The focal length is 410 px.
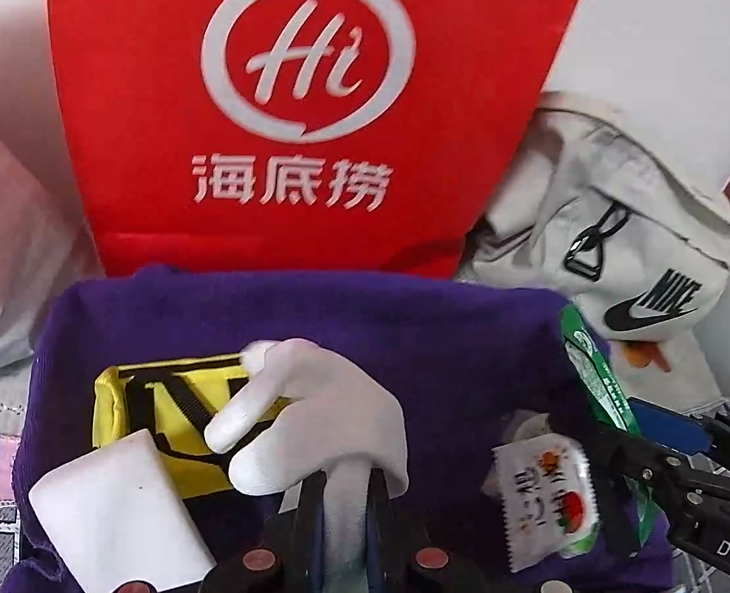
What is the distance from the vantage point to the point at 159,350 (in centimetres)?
19.6

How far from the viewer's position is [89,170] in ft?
0.531

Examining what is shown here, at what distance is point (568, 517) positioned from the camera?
0.544ft

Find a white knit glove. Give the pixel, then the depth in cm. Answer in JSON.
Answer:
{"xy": [328, 408], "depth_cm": 12.1}

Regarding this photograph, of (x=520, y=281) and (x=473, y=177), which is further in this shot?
(x=520, y=281)

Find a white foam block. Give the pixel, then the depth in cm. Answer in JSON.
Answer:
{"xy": [116, 513], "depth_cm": 9.3}

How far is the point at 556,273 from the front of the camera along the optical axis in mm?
269

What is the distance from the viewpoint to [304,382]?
4.86 inches

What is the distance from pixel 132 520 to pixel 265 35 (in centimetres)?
18.0

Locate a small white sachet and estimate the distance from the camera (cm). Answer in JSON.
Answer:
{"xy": [542, 503], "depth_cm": 16.8}

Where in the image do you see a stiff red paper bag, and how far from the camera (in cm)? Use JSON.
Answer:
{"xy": [308, 85], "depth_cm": 15.5}

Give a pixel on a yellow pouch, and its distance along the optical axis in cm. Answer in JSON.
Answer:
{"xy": [150, 408], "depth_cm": 16.4}

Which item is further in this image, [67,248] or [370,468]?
[67,248]

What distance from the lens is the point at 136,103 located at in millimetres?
144

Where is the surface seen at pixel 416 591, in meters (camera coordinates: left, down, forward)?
(-0.011, 0.057, 0.064)

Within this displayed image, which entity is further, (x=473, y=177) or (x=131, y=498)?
(x=473, y=177)

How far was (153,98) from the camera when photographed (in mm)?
144

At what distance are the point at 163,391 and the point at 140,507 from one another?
8.3cm

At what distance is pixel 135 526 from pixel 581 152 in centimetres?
29.8

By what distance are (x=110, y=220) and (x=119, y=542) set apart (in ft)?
0.542

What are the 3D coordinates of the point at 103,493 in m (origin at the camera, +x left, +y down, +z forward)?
(0.080, 0.056, 0.093)

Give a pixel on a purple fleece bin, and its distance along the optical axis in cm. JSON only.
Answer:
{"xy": [281, 321], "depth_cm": 22.3}

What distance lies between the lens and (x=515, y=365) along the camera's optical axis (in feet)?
0.839
